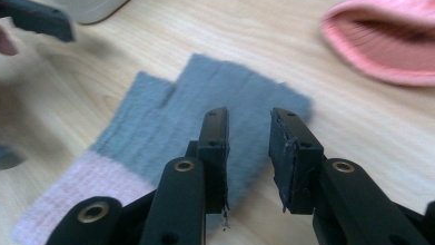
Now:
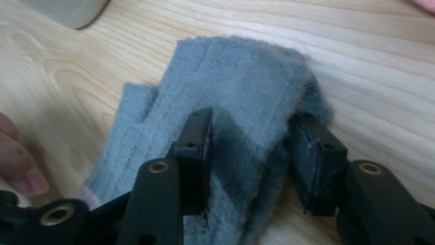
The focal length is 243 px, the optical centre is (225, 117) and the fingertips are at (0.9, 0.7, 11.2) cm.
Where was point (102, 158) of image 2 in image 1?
[111, 131]
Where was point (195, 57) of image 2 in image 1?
[209, 69]
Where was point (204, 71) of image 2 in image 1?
[217, 81]
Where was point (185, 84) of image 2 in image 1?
[201, 87]
